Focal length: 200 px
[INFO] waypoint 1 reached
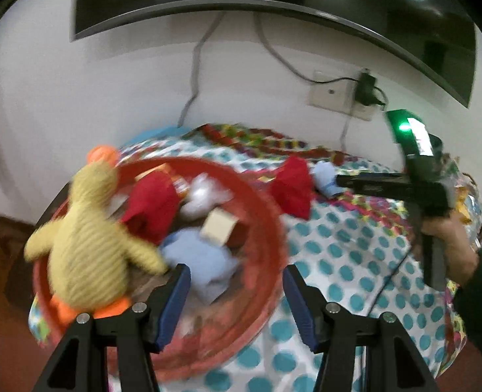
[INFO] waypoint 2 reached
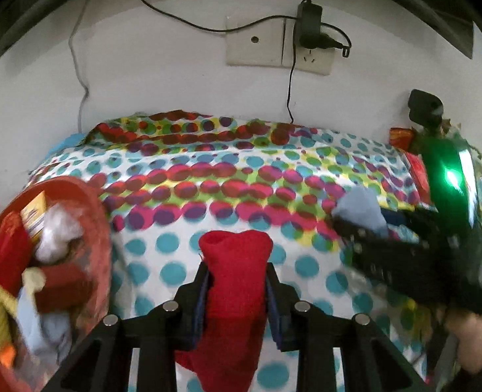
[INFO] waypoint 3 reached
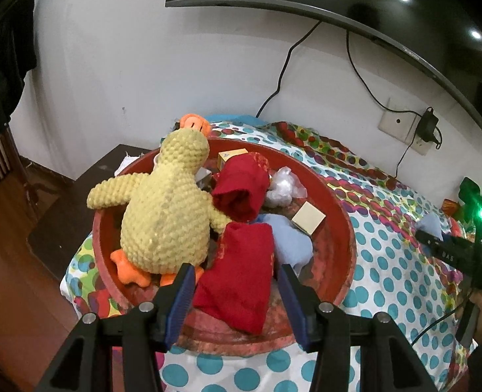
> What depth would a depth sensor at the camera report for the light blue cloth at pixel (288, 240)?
Approx. 0.202m.
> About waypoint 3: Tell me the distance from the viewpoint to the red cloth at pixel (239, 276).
Approx. 0.162m.
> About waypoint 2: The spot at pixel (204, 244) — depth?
Approx. 0.113m.
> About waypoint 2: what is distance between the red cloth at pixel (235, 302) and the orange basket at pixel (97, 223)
Approx. 0.144m.
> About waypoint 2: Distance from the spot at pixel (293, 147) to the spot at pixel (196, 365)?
Approx. 0.298m.
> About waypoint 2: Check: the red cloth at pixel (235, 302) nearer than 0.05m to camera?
No.
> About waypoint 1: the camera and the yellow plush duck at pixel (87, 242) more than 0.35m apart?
No.
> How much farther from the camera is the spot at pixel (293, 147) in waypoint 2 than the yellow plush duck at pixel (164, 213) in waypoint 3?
0.138m.
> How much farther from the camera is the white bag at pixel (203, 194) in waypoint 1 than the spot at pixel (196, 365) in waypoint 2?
0.182m.
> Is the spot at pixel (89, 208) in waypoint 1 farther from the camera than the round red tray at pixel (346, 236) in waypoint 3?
No.
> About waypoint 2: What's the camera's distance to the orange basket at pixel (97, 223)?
Approx. 0.151m.
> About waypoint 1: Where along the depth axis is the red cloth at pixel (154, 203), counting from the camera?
Approx. 0.191m.
